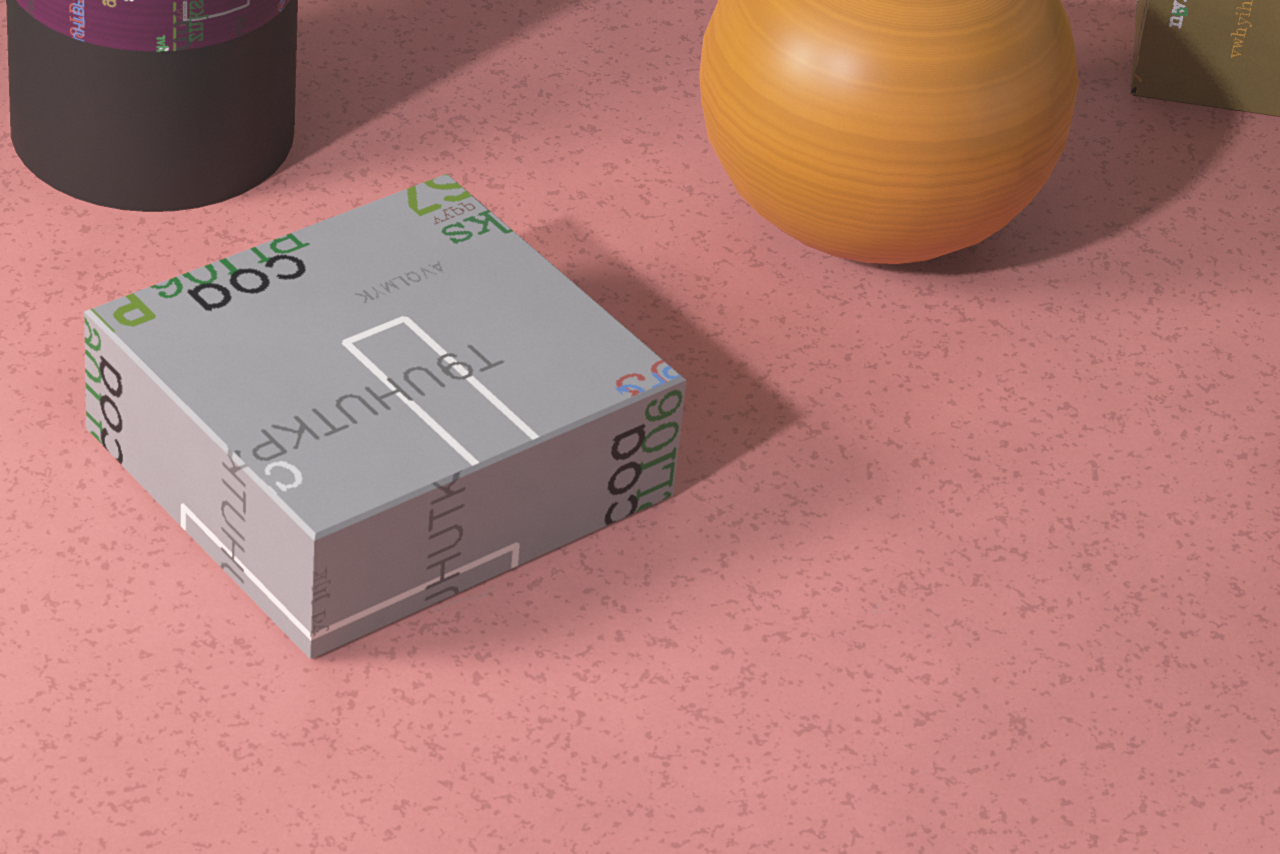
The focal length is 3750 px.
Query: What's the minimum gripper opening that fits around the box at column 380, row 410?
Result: 9.1 cm.
